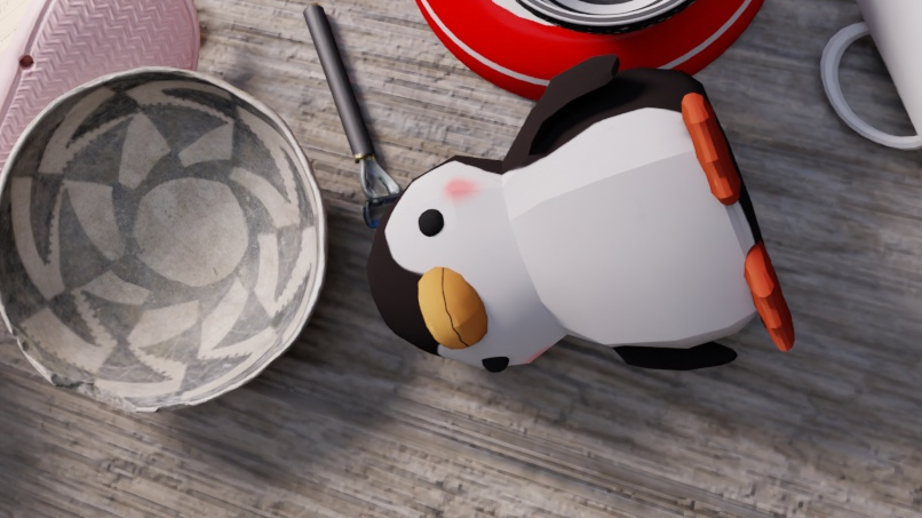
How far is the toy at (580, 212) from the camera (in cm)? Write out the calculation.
Edge pixels: (367, 266), (774, 268)
Real size ≈ 20.0 cm
Size in the image = √((774 - 367)² + (268 - 266)²) = 407 px
Focal length ≈ 1050 px
Distance from the camera = focal length · real size / size in the image = 1050 · 20.0 / 407 = 51.6 cm
